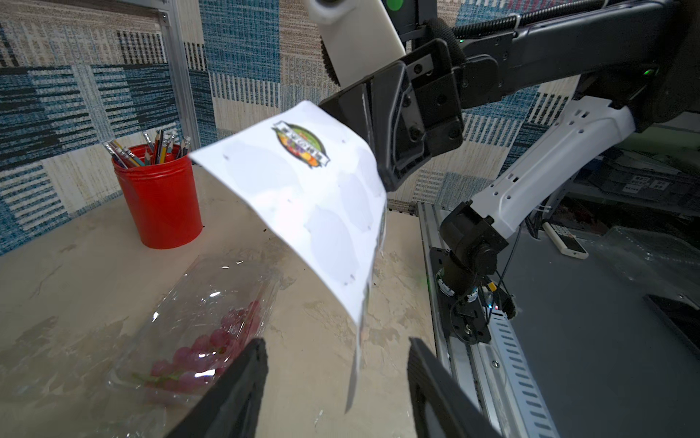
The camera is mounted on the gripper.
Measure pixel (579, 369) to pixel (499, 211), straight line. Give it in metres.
0.249 metres

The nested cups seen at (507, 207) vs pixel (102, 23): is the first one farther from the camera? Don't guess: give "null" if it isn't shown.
null

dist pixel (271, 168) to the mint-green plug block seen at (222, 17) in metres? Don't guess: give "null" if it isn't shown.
null

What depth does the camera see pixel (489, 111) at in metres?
0.590 metres

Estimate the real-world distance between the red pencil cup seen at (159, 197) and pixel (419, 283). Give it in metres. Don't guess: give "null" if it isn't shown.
0.474 metres

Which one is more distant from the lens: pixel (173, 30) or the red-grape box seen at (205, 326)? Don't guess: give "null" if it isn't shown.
pixel (173, 30)

